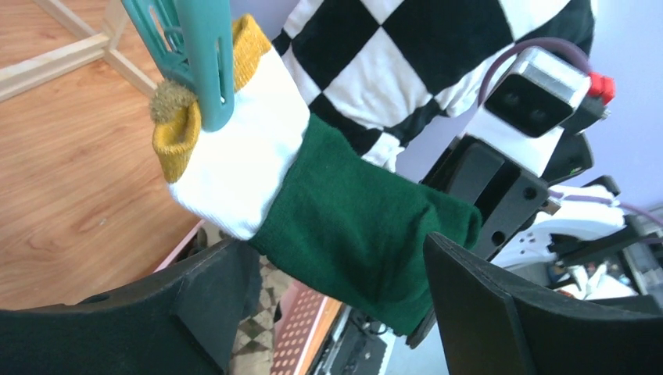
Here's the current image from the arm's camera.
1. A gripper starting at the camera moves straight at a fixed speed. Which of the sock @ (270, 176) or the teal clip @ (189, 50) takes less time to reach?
The teal clip.
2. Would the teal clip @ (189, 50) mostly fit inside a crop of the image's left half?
Yes.
